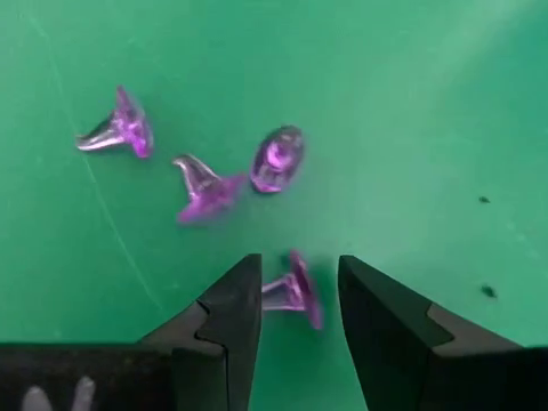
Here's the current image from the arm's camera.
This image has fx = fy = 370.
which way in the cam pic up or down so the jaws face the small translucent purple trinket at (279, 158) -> Up
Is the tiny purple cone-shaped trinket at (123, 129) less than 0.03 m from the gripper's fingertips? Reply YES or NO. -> NO
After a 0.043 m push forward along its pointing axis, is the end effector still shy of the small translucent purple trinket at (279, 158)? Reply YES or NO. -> NO
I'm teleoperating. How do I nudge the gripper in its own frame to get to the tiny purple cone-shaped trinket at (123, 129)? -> 0.056 m to the left, 0.037 m up and 0.025 m forward
